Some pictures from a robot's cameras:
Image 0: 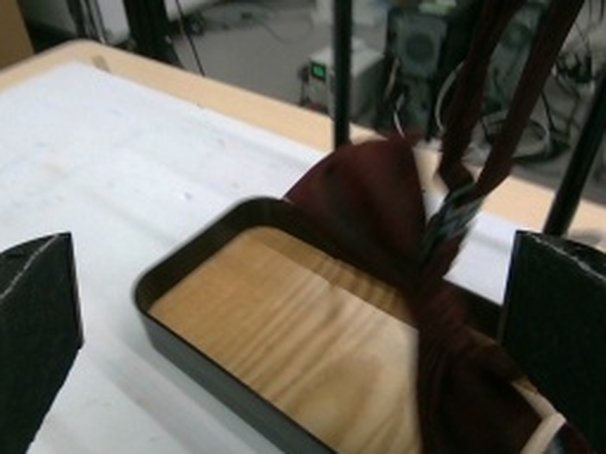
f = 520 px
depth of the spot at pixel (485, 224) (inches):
12
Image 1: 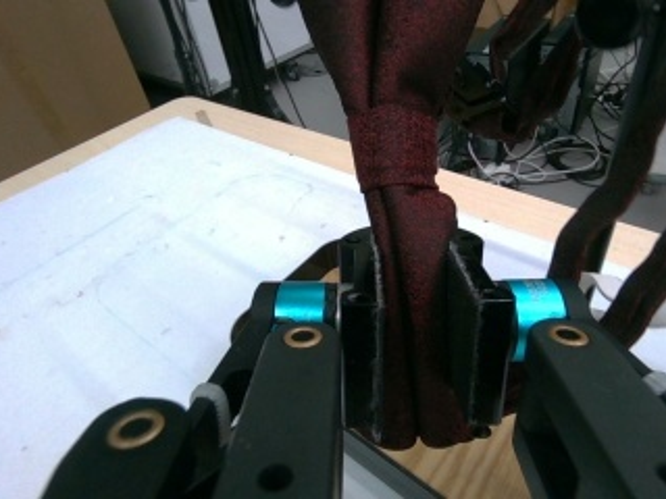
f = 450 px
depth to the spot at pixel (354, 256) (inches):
4
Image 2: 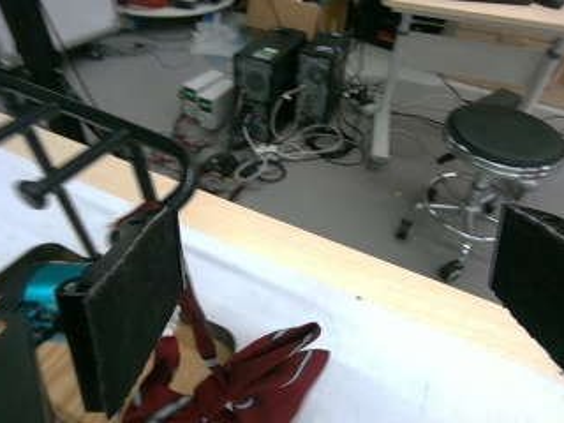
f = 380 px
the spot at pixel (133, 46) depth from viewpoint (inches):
89
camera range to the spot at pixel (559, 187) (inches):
60
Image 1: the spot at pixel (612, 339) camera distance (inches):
3
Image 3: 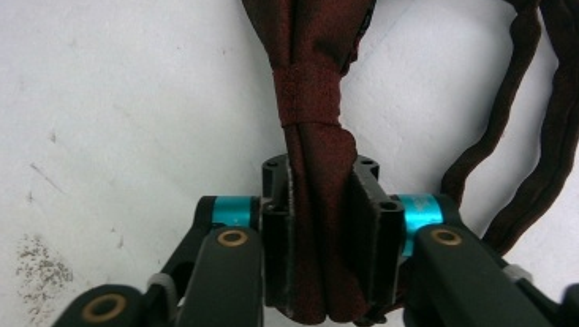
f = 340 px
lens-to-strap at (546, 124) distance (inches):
5
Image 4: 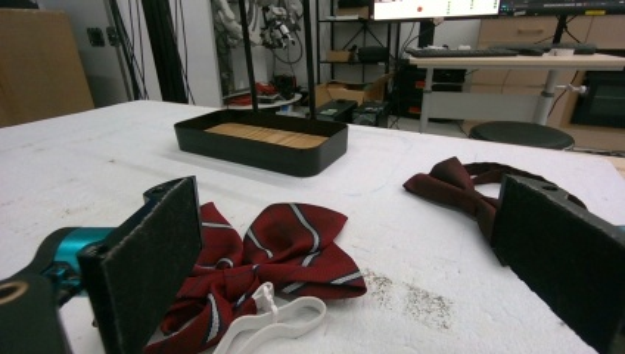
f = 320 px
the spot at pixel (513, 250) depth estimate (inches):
3
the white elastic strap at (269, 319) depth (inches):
6
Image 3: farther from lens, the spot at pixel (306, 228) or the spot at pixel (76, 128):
spot at pixel (76, 128)
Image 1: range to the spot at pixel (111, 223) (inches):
15
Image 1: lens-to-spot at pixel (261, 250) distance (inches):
13
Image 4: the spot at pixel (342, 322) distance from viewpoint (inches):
6
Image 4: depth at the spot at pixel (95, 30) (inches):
77
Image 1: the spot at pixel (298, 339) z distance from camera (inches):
3
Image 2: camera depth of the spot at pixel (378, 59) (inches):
93
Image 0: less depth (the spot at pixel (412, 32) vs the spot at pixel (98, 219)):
spot at pixel (98, 219)
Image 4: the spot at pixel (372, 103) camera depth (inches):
76
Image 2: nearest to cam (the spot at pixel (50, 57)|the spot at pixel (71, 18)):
spot at pixel (50, 57)
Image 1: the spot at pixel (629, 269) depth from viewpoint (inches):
11
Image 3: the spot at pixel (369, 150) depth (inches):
4
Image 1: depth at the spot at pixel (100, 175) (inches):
18
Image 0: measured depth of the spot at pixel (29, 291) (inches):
3
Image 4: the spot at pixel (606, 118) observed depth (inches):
78
